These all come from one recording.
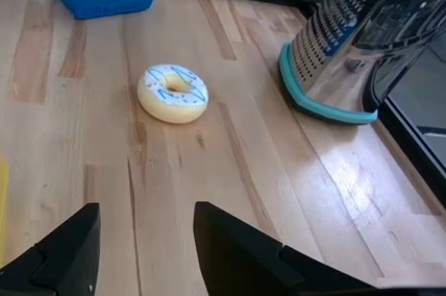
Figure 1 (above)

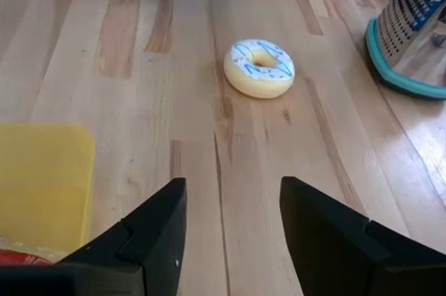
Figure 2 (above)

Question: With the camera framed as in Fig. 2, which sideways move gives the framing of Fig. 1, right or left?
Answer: Right.

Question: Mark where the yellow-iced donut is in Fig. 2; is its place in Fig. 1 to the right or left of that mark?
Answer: Left.

